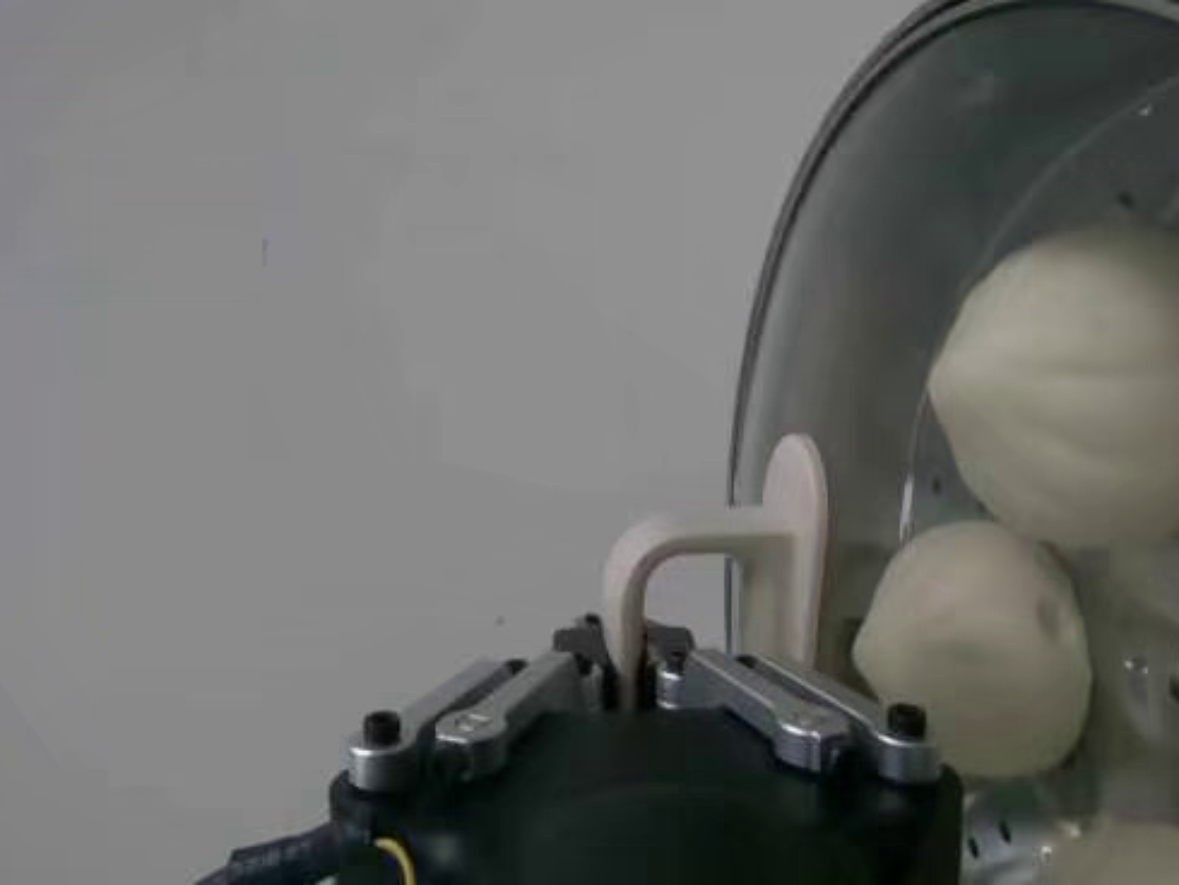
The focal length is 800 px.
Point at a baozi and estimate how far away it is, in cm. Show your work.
Location: (1098, 381)
Opposite edges: (1025, 538), (1174, 239)
Span in pixels = sqrt((1174 - 1025)**2 + (538 - 239)**2) = 334 px
Actual span ~ 7.8 cm
Depth = focal length * actual span / span in pixels = 800 * 7.8 / 334 = 18.7 cm
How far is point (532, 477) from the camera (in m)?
0.482
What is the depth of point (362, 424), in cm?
47.3
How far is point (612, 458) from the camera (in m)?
0.483
